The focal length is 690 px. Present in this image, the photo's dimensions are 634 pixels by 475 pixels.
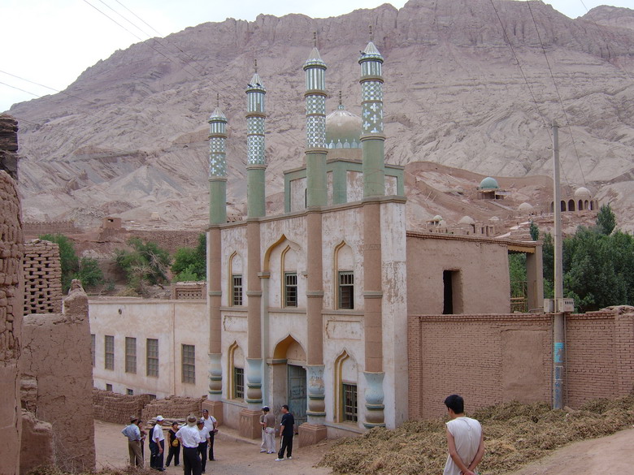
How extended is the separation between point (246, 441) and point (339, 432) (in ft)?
11.5

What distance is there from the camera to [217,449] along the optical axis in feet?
63.7

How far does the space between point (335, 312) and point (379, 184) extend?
11.6 ft

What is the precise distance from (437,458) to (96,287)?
46684mm

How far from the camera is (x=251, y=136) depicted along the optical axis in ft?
73.7

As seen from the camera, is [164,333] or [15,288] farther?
[164,333]

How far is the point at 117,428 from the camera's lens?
22938 mm

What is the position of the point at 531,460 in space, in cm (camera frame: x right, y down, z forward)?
(319, 332, 1030)

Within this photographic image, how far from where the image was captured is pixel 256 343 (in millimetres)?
20953

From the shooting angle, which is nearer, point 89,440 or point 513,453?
point 513,453

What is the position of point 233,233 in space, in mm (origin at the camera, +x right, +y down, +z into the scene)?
(-2729, -133, 22719)

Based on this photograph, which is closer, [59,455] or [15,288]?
[15,288]

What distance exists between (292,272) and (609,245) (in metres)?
18.4

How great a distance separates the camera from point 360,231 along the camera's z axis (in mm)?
17812

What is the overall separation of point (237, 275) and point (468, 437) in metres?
16.4

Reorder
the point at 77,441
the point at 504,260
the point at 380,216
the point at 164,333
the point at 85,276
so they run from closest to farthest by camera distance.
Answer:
the point at 77,441
the point at 380,216
the point at 504,260
the point at 164,333
the point at 85,276

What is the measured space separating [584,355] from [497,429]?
245 cm

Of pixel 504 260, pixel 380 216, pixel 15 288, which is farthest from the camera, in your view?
pixel 504 260

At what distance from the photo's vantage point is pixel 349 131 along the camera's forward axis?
23.5m

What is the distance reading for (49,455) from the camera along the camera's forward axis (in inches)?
405

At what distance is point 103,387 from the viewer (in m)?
28.2

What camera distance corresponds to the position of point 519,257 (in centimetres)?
3641

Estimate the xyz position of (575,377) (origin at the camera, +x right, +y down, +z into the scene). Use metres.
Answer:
(5.09, 2.76, 13.67)
